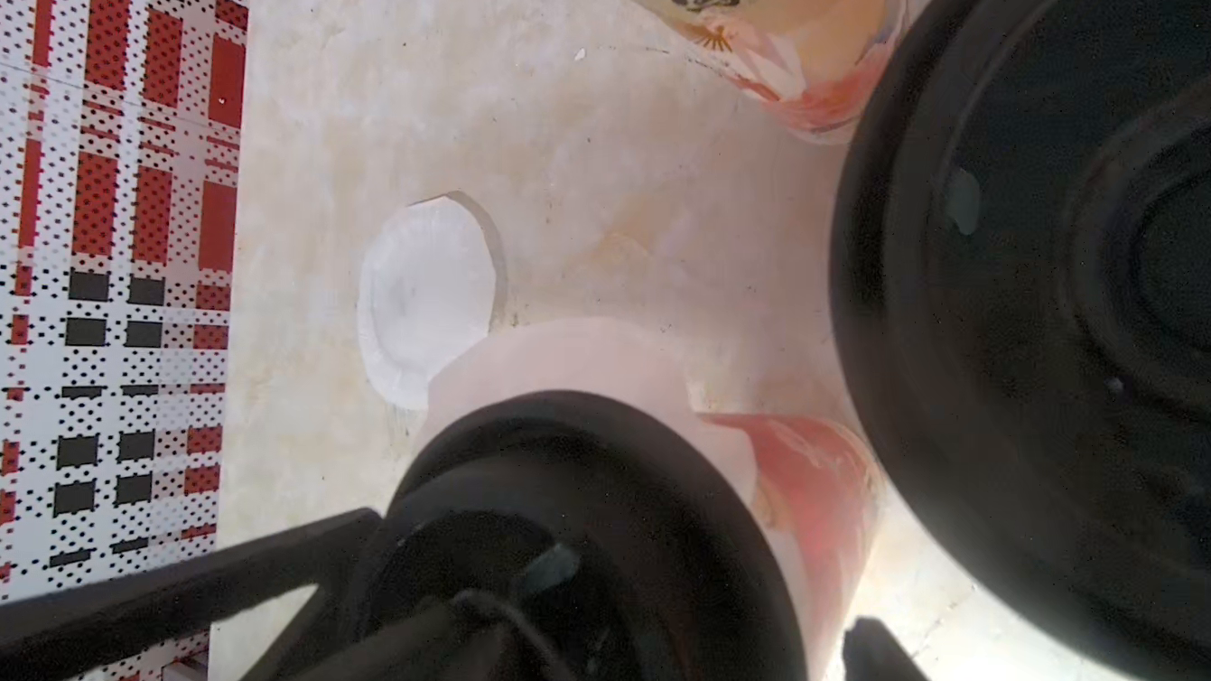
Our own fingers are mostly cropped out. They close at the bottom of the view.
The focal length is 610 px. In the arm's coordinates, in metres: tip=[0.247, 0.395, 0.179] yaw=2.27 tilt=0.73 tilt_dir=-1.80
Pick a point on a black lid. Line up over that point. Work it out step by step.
Black lid: at (666, 616)
Spot straight below the gripper: (680, 676)
Error right in the image: about 0.007 m (as if seen from straight overhead; perspective puts the point's pixel left of the landing spot)
Error up in the image: about 0.014 m
Image right, in the arm's axes = (cos(yaw), sin(yaw)) = (cos(2.27), sin(2.27)) = (-0.644, 0.765)
Image up, in the arm's axes = (-sin(yaw), cos(yaw)) = (-0.765, -0.644)
Move = error right * image right + error up * image up = 0.007 * (-0.644, 0.765) + 0.014 * (-0.765, -0.644) = (-0.015, -0.004) m
Target = tip + move = (0.247, 0.395) + (-0.015, -0.004) = (0.232, 0.391) m
Distance to move = sqrt((-0.015)^2 + (-0.004)^2) = 0.016 m
Lined up before moving (within 0.02 m)? 0.016 < 0.02, so yes
